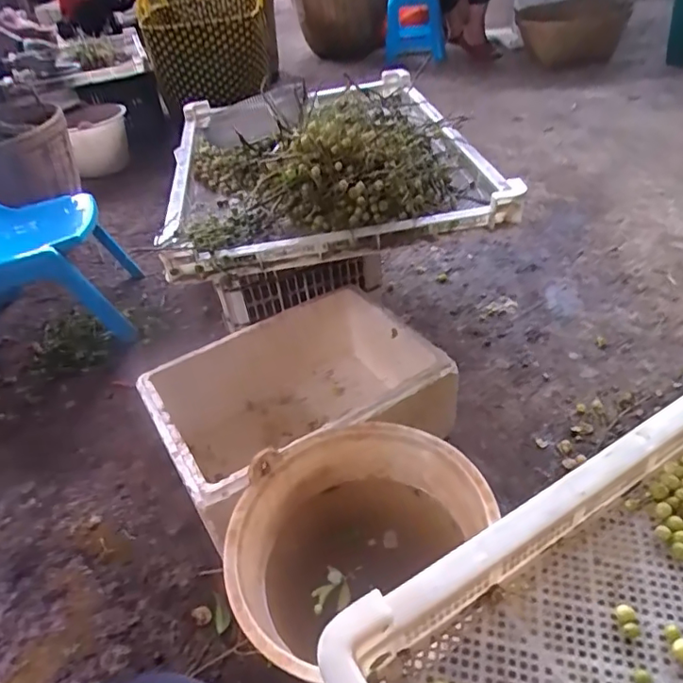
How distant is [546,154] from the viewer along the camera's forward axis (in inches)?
72.04

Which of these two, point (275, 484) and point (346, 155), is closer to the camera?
point (275, 484)

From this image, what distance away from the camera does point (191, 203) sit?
1093 millimetres

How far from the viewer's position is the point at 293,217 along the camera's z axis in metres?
0.945

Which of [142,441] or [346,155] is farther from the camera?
[142,441]

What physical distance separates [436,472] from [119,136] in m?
2.240

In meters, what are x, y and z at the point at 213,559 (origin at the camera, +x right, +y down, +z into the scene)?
(-0.199, 0.340, 0.849)

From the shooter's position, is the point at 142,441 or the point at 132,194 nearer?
the point at 142,441

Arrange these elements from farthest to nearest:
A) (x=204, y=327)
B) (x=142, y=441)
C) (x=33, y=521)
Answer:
(x=204, y=327) > (x=142, y=441) > (x=33, y=521)

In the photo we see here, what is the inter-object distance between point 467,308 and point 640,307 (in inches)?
14.55

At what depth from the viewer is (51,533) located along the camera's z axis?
0.934 m

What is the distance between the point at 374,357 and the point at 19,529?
0.695 metres

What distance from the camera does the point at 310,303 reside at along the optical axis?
1.060 m

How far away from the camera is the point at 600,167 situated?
1734 millimetres

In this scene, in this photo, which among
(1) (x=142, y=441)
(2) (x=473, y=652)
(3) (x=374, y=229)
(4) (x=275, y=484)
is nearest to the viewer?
(2) (x=473, y=652)

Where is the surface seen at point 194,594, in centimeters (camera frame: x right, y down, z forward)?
(-21.9, 37.8, 81.6)

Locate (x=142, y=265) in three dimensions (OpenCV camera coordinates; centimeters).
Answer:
(-61.9, -23.7, 170.2)

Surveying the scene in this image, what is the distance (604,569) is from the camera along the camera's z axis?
1.462 ft

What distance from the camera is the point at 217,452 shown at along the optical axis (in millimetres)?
1013

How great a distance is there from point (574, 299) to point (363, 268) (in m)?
0.492

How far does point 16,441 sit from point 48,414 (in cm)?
7.9

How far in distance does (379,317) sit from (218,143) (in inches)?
25.26

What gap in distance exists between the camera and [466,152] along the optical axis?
1022 millimetres
